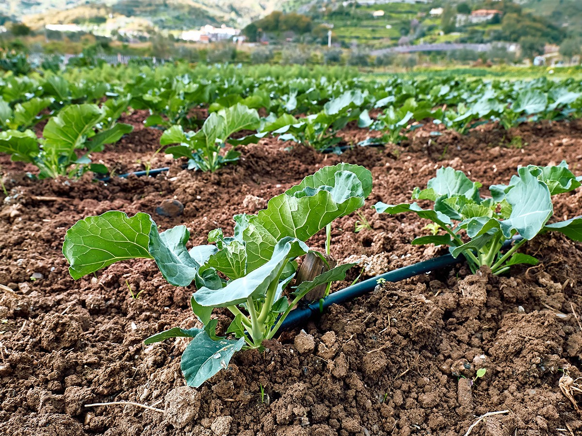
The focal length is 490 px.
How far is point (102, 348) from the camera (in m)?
0.591
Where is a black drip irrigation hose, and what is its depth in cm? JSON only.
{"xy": [369, 287], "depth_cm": 68.0}
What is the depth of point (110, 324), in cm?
63.0
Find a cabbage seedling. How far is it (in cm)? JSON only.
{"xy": [230, 258], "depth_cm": 50.4}
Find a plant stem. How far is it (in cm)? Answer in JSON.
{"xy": [254, 322], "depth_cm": 53.6}
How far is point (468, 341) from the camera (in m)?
0.628
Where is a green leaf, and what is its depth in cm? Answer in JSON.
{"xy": [128, 245], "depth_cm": 51.0}
